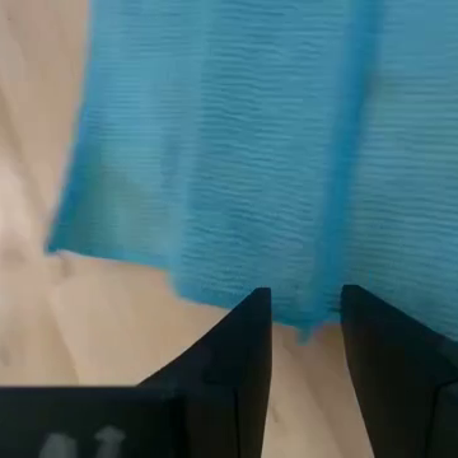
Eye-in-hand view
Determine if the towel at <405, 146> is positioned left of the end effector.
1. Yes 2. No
2
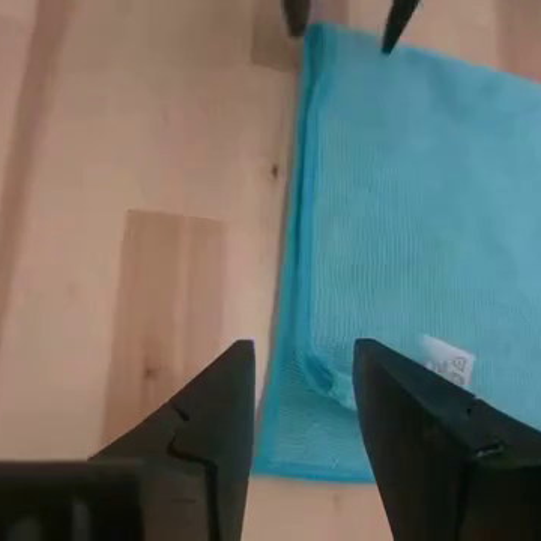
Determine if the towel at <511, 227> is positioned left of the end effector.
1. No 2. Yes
1
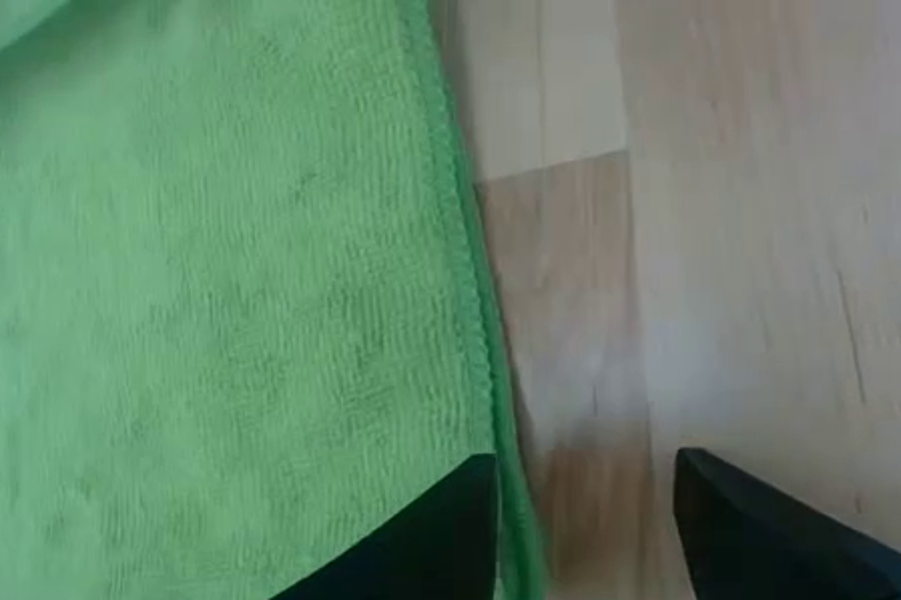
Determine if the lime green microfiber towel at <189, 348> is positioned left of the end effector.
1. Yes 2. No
1
